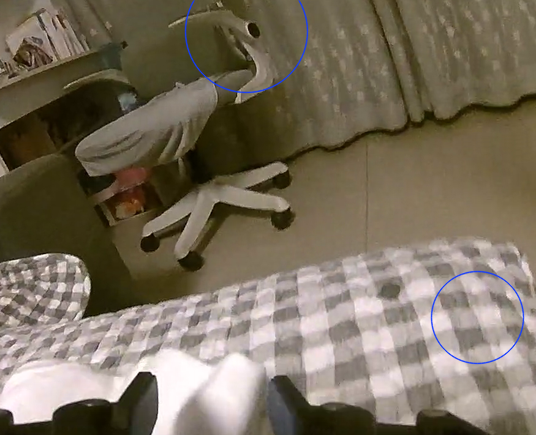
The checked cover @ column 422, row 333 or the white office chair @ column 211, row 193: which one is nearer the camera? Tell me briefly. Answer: the checked cover
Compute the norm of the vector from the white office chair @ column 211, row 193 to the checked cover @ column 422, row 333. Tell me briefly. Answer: Best guess: 4.0 ft.
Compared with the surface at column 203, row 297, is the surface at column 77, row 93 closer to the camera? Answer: No.
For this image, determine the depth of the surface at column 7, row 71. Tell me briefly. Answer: Roughly 4.9 ft.
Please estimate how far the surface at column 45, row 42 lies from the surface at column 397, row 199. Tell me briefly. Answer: Looks like 4.8 ft.
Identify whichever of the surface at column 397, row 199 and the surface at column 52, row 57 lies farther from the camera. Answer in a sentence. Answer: The surface at column 52, row 57 is the more distant one.
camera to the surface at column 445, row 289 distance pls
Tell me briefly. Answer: Depth: 0.8 ft.
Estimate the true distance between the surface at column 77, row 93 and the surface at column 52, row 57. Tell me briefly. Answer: 0.6 ft
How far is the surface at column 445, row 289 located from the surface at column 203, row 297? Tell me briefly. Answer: About 0.6 ft, straight-line.
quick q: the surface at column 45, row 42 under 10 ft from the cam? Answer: Yes.
